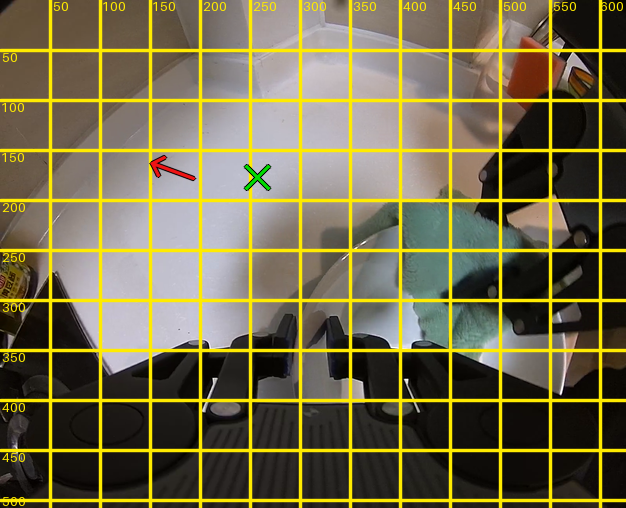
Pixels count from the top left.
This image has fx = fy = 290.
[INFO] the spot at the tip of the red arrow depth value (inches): 12.1
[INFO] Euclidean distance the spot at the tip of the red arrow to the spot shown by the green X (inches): 6.2
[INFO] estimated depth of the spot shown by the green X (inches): 10.9
